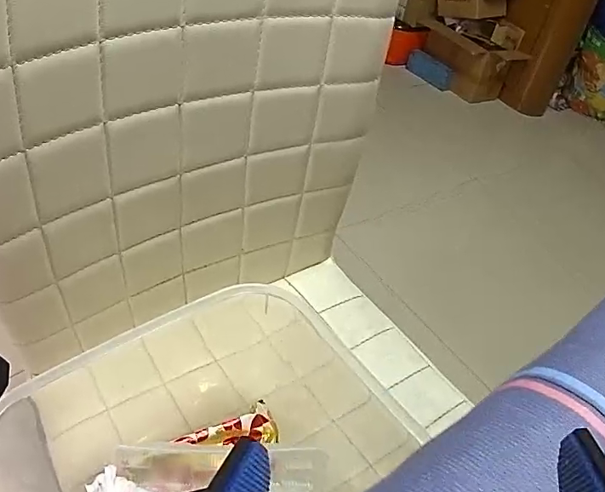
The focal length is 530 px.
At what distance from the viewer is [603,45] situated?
6.555 feet

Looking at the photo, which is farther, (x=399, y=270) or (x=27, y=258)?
(x=399, y=270)

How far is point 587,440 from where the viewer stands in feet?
0.306

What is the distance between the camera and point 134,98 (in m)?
0.360

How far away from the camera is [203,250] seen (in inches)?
19.99

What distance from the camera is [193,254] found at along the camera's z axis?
0.503 metres

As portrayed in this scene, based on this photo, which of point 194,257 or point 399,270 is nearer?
point 194,257

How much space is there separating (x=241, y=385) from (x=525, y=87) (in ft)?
6.497

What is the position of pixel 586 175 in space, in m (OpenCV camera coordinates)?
(1.083, -0.298, 1.805)

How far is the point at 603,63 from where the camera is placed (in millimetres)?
2026

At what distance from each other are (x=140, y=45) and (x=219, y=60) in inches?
2.62

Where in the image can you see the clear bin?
[21,449]

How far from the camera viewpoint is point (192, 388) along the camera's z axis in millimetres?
491

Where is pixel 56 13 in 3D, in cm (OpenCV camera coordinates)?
(-16.4, -14.9, 28.6)

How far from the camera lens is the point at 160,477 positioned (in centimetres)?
38.5

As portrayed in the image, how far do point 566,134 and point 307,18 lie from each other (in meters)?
1.998

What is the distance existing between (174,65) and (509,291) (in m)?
1.159

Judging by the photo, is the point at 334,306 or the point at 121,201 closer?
the point at 121,201
